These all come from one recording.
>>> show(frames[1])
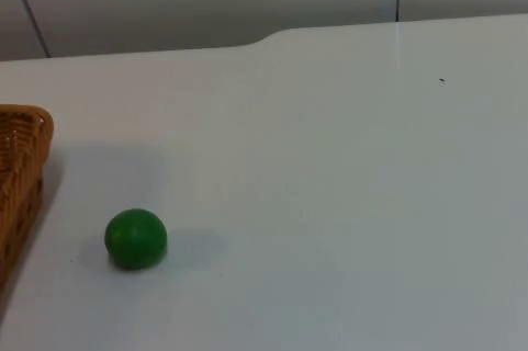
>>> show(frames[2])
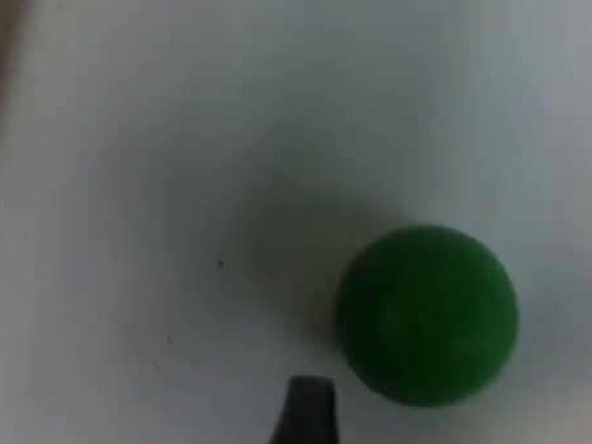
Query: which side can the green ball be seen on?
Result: right
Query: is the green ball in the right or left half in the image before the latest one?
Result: left
